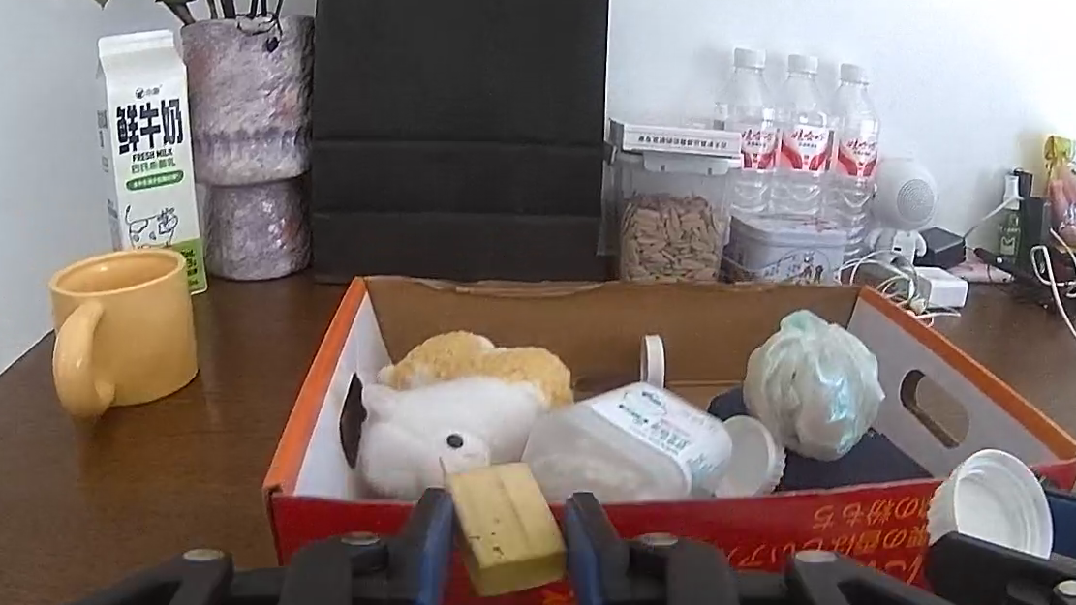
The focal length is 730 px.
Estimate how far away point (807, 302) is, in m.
0.443
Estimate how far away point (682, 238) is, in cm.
63.7
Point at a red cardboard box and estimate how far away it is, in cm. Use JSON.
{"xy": [853, 522], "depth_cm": 23.0}
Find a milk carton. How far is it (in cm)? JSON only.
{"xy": [146, 147], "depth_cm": 53.3}
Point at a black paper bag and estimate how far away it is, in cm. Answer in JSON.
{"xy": [463, 101], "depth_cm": 59.5}
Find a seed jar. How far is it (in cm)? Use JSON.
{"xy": [674, 225], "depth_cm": 63.3}
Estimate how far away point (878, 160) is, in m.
0.741
